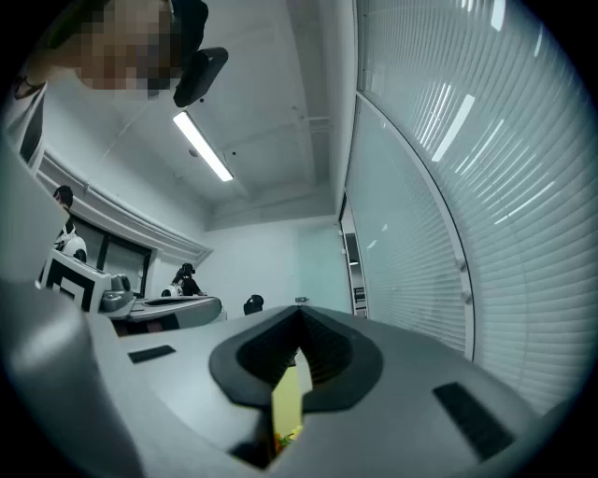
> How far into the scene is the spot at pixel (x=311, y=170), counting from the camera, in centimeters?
272.0 cm.
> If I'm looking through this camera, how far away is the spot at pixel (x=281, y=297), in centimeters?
228.3 cm.
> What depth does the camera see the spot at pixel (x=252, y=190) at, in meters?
3.157 m.
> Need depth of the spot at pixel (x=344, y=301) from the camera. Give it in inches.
83.0 in.
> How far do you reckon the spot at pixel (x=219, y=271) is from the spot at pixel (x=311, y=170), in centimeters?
284.0 cm.
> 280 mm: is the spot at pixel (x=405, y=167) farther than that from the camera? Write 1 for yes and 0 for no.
1
